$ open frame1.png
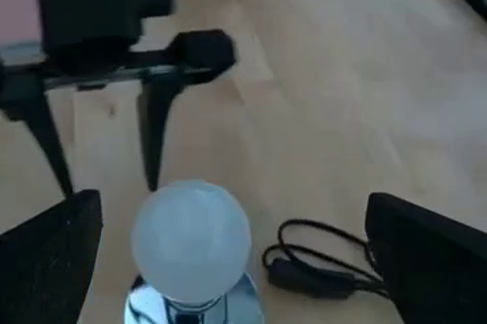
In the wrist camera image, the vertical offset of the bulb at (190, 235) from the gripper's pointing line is 61 mm down.
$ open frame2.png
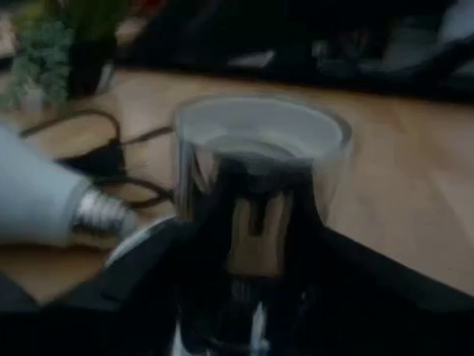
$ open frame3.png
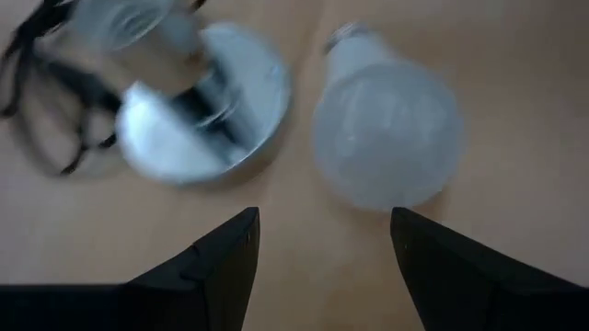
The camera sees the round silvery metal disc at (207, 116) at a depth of 156 mm.
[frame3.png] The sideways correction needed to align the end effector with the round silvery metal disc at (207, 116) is 57 mm left.
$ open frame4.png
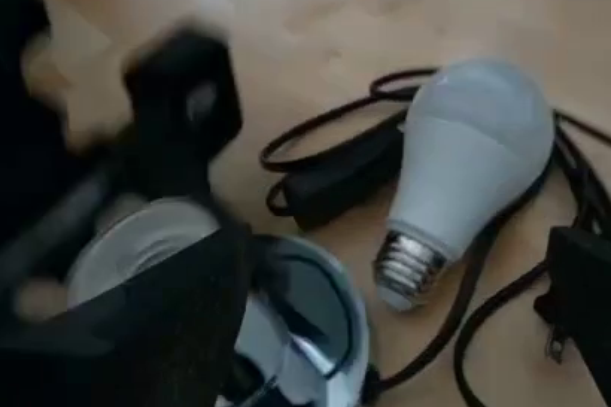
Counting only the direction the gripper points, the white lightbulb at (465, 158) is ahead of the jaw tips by 65 mm.
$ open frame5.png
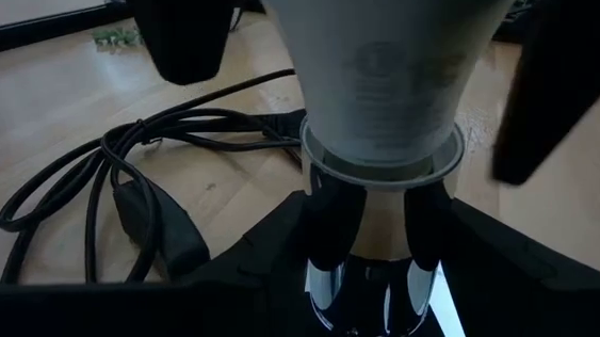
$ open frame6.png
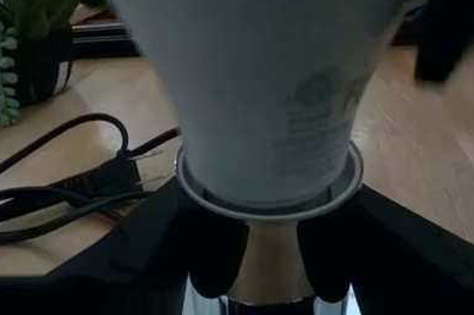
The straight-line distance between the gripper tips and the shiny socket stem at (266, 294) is 29 mm.
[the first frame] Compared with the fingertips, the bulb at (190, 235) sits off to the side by 11 mm left.
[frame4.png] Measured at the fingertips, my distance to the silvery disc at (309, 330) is 75 mm.
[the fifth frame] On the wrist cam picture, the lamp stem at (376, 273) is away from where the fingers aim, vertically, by 7 mm down.
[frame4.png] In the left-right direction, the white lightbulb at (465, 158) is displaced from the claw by 29 mm right.
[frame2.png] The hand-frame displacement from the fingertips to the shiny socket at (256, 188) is 1 mm right, 26 mm up and 20 mm back.
